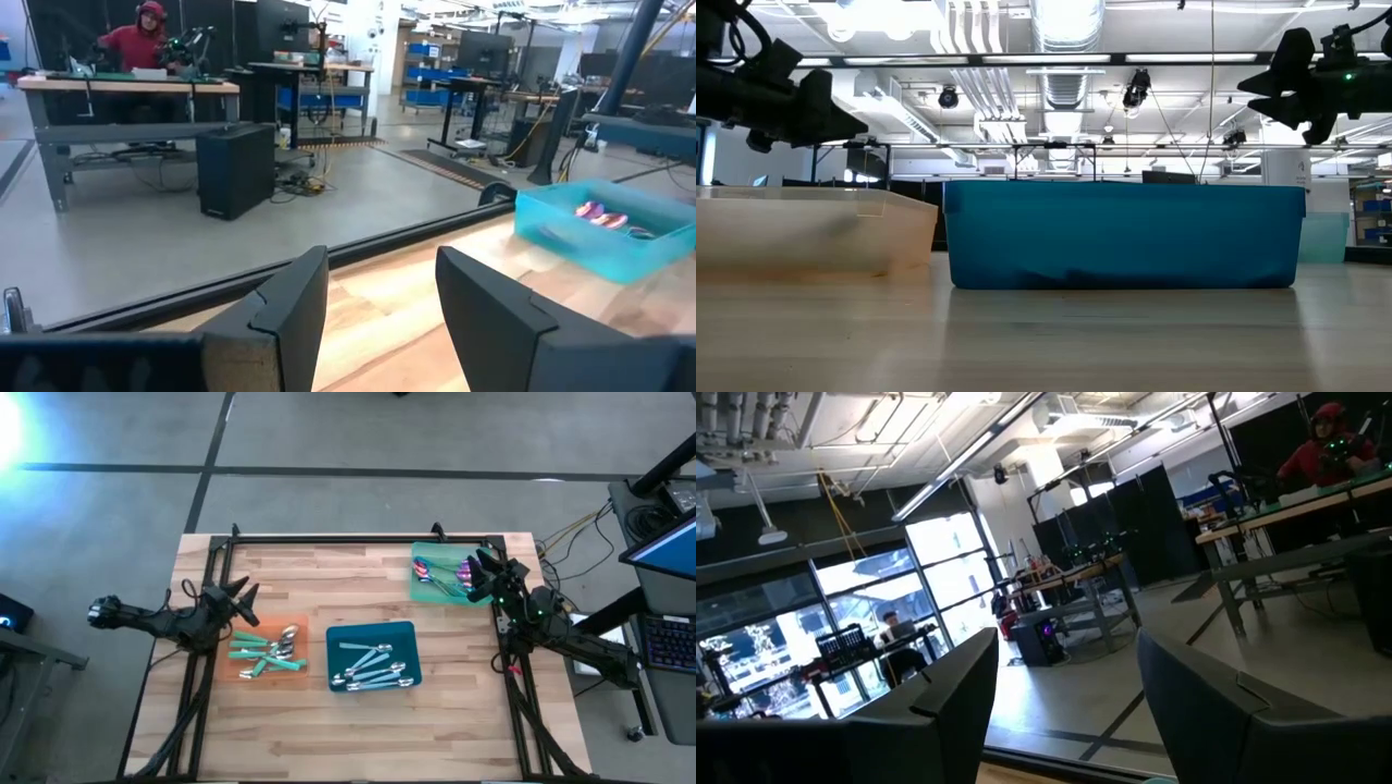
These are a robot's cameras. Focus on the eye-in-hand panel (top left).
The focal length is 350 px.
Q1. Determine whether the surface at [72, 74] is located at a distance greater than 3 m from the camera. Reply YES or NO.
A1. NO

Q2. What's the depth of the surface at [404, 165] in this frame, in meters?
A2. About 3.996 m

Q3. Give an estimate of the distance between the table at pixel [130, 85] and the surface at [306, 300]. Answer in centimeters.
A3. About 264.0 cm

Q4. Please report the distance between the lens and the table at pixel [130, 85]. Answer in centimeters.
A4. About 220.3 cm

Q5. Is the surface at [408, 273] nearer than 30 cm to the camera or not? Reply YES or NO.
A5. NO

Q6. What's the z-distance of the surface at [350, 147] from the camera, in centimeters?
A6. About 452.2 cm

